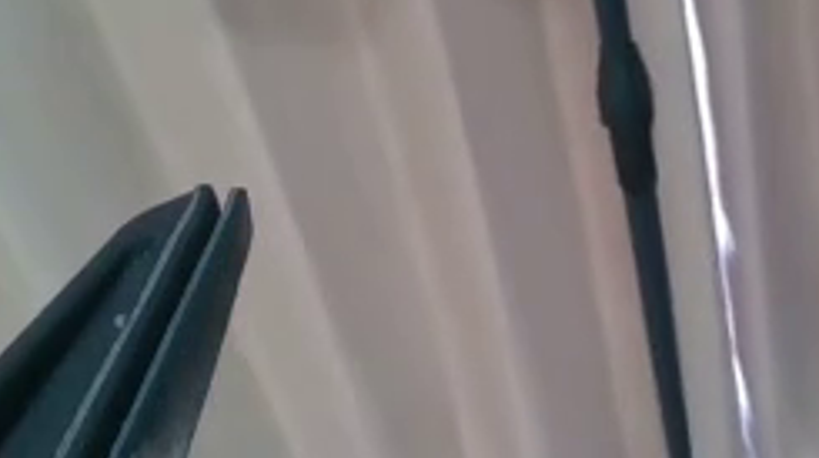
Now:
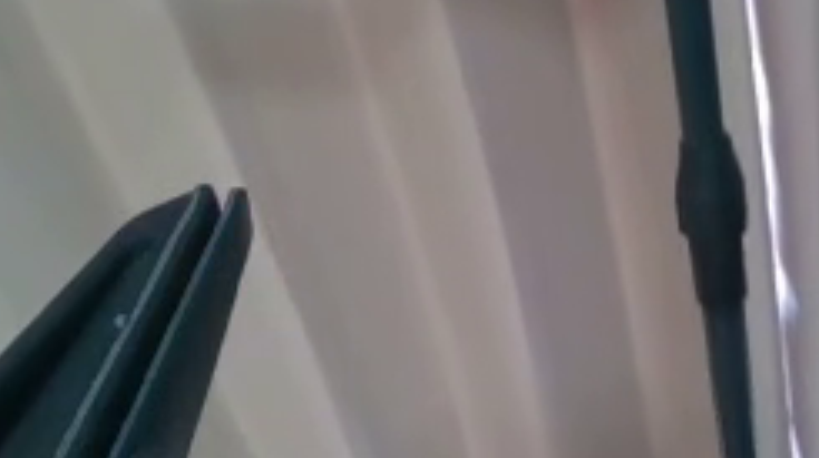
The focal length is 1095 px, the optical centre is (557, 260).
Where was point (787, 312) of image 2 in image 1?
[727, 251]
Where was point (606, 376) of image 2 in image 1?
[571, 308]
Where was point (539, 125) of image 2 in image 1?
[508, 75]
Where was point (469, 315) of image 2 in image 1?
[449, 248]
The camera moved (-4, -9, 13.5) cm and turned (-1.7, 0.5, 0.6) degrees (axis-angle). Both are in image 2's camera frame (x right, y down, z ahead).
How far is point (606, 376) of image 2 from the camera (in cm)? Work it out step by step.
Same point in image 1: (571, 308)
Lens distortion: small
Corrected for the turn = (571, 308) rotated by (1.7, -0.5, -0.6) degrees = (562, 275)
Parallax in y = 275 − 376 = -101 px
Pixels from centre = 275 − 260 = 15 px
Depth = (focal length × move down − pixels from centre × move ahead) ÷ parallax = (1095 × (-9) − 15 × 13.5) ÷ (-101) = (-9855 − 202.5) ÷ (-101) = -10057.5 ÷ (-101) = 99.6 cm
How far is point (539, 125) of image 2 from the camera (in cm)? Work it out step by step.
Same point in image 1: (508, 75)
Lens distortion: small
Corrected for the turn = (508, 75) rotated by (1.7, -0.5, -0.6) degrees = (496, 42)
Parallax in y = 42 − 125 = -83 px
Pixels from centre = 42 − 260 = -218 px
Depth = (focal length × move down − pixels from centre × move ahead) ÷ parallax = (1095 × (-9) − (-218) × 13.5) ÷ (-83) = (-9855 − (-2943)) ÷ (-83) = -6912 ÷ (-83) = 83.3 cm
